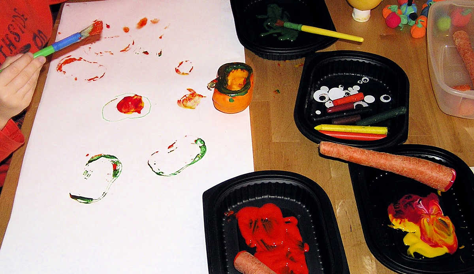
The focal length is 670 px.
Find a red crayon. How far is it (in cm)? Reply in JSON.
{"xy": [353, 135], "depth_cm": 82.9}
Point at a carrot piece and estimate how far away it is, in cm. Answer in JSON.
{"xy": [394, 164], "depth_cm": 77.6}
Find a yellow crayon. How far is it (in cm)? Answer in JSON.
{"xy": [353, 129], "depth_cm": 82.9}
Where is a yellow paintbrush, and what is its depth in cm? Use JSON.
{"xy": [317, 30], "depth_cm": 91.4}
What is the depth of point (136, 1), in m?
1.024
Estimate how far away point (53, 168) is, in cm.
83.0
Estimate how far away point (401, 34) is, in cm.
96.5
